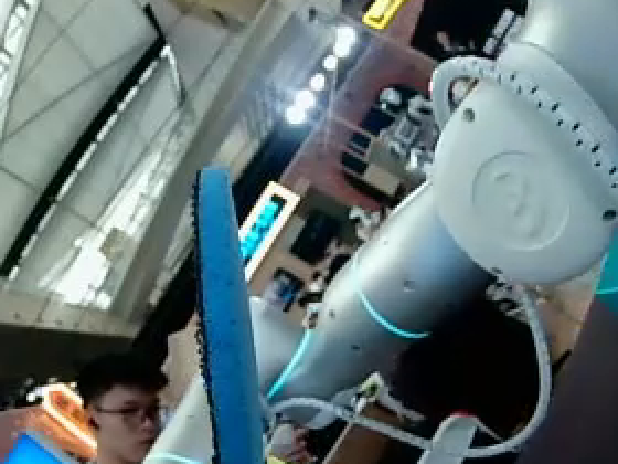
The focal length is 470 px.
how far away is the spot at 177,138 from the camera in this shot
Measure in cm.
Approximately 668.4 centimeters.
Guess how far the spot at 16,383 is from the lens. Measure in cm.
Looks like 510.5 centimeters.
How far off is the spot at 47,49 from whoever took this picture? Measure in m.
Depth: 4.458 meters.
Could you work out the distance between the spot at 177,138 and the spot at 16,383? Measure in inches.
167.0 inches
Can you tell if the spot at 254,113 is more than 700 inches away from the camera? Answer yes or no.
no
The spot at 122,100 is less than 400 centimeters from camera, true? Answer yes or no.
no
